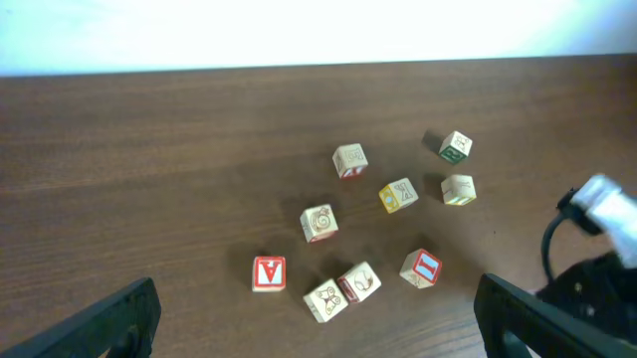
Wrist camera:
So how far away from us is the point at <271, 314> in this picture?
1: 13.0 inches 2: 9.2 inches 3: 25.8 inches 4: 18.3 inches
Answer: 1
Give me the range from the camera to the point at <217, 131>.
1: 30.8 inches 2: 8.2 inches 3: 15.9 inches
Answer: 3
Hey, which is nearer the camera, the point at <207, 216> or the point at <545, 128>?
1: the point at <207, 216> 2: the point at <545, 128>
Answer: 1
the point at <114, 198> further than 10 inches from cam
1: No 2: Yes
Answer: 2
What's the distance to the point at <242, 183> from the camera position?
1: 36.0 inches 2: 15.1 inches 3: 55.5 inches 4: 23.3 inches
Answer: 2
What depth does the camera see the point at <109, 221> at?
1: 21.4 inches 2: 13.0 inches
Answer: 2
What distance is there between the point at <271, 314> and the point at <545, 128>?
1: 6.1 inches 2: 11.6 inches 3: 42.0 inches 4: 22.1 inches
Answer: 4
How far is the point at <217, 131> away from the point at <114, 198>?
1: 5.4 inches 2: 8.1 inches 3: 12.3 inches
Answer: 1
